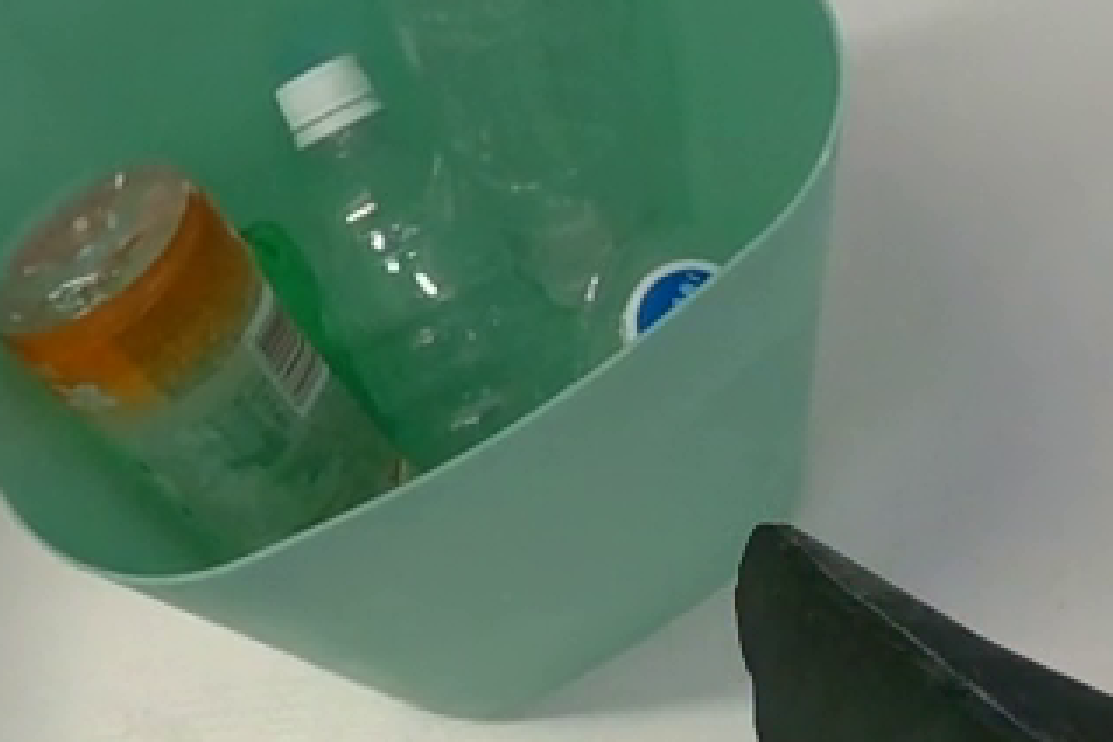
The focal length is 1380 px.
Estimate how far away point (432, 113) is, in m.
0.433
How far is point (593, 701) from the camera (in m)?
0.493
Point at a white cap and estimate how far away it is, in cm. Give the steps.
Position in the image: (334, 92)
Edges: (287, 118), (366, 81)
Span in pixels = sqrt((366 - 287)^2 + (118 - 81)^2) = 87 px
True span: about 2.7 cm
Distance from the camera = focal length * true span / span in pixels = 1380 * 2.7 / 87 = 42.8 cm
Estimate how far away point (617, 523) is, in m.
0.349
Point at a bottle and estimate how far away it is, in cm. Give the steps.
Position in the image: (131, 299)
Edges: (104, 436), (278, 306)
Span in pixels = sqrt((278 - 104)^2 + (436 - 306)^2) = 217 px
True span: about 5.7 cm
Distance from the camera = focal length * true span / span in pixels = 1380 * 5.7 / 217 = 36.2 cm
